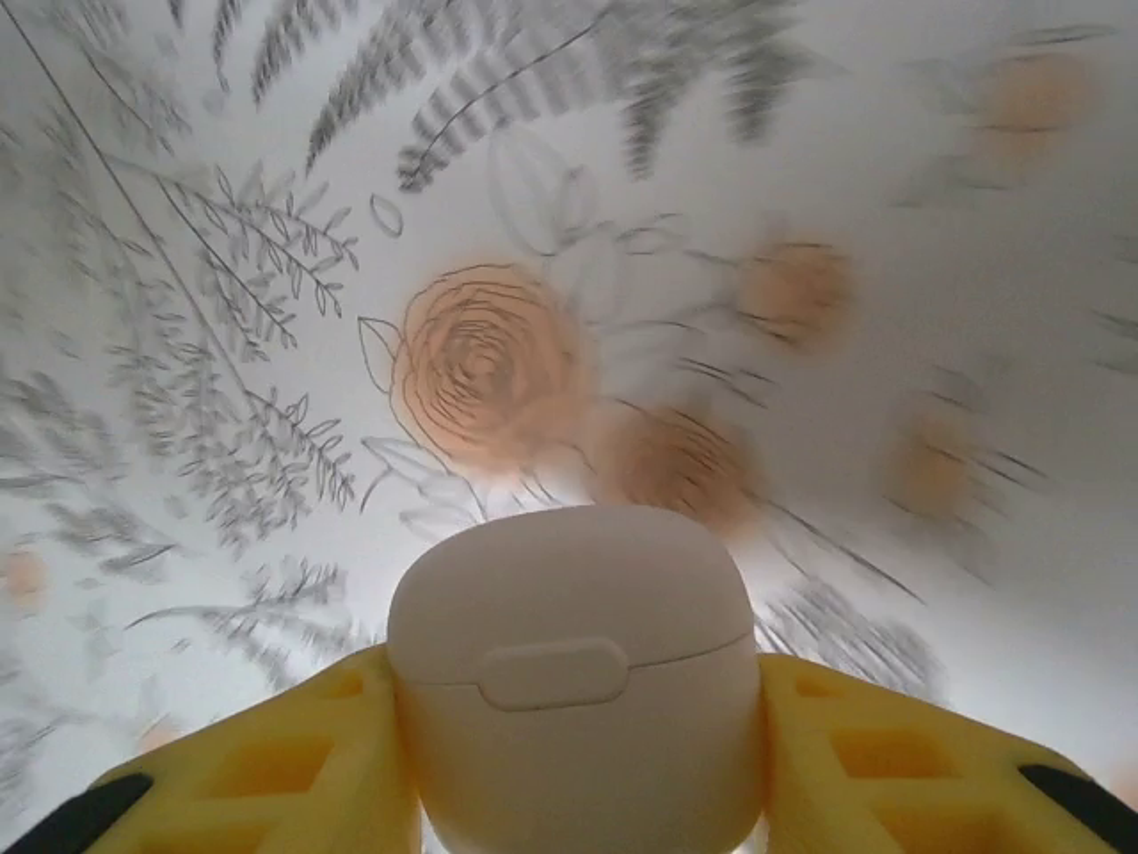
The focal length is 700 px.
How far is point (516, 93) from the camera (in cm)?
12.5
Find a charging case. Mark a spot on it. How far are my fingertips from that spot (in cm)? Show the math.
Where the fingertips would meet: at (582, 691), depth ≈ 9.3 cm
Charging case: at (569, 659), depth ≈ 7.4 cm
Ahead = object depth - fingertip depth = 7.4 - 9.3 = -1.9 cm
Right of the fingertips ≈ -0.2 cm
Down from the fingertips ≈ -1.1 cm
Straight-line distance = √(ahead² + right² + down²) = √((-1.9)² + (-0.2)² + (-1.1)²) = 2.2 cm
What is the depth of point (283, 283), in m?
0.144
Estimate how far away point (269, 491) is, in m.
0.151
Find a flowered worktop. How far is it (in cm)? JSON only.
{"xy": [196, 267], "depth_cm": 14.9}
